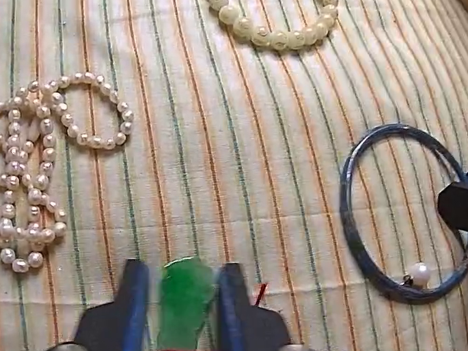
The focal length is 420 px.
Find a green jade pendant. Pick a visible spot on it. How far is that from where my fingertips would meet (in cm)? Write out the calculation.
Where the fingertips would meet: pixel (177, 278), depth ≈ 13.1 cm
Green jade pendant: pixel (186, 308), depth ≈ 12.1 cm
Ahead = object depth - fingertip depth = 12.1 - 13.1 = -1.0 cm
Right of the fingertips ≈ 0.3 cm
Down from the fingertips ≈ 0.7 cm
Straight-line distance = √(ahead² + right² + down²) = √((-1.0)² + 0.3² + 0.7²) = 1.3 cm
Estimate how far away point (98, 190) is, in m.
0.131
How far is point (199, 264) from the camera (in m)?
0.126
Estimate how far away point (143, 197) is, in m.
0.132
